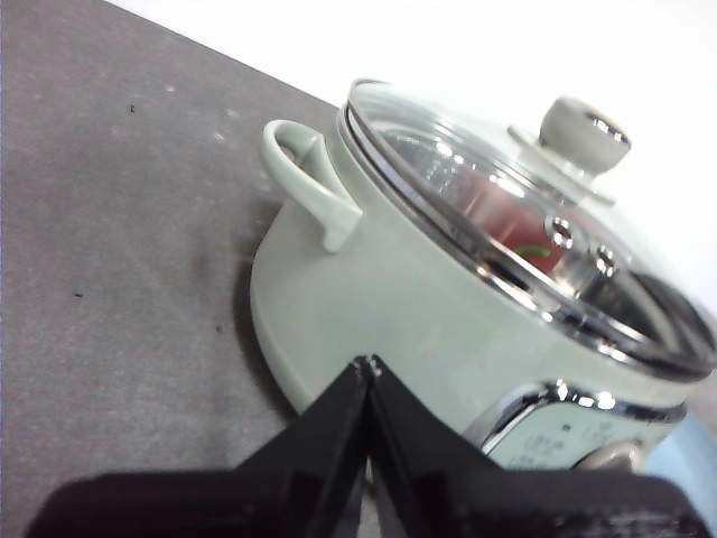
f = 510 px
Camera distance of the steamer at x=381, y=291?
21.2 cm.
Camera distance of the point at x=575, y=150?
25.6 cm.
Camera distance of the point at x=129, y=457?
21.1 cm.
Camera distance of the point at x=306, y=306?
23.8 cm.
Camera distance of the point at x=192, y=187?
39.2 cm.
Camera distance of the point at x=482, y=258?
19.2 cm.
